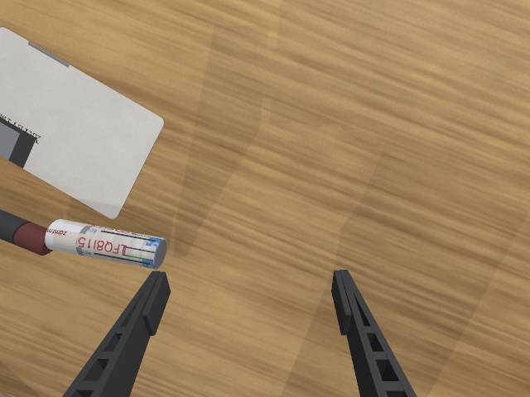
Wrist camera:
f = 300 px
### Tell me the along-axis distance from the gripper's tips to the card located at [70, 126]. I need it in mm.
I'd say 42 mm.

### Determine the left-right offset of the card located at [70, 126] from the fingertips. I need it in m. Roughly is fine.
0.08 m left to line up with the card located at [70, 126].

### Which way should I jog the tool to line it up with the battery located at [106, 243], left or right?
Easy: left.

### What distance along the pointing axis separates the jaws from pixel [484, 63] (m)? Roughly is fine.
0.05 m.

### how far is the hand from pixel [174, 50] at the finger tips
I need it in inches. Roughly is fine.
About 4 in.

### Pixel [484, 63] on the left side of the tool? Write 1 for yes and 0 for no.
0

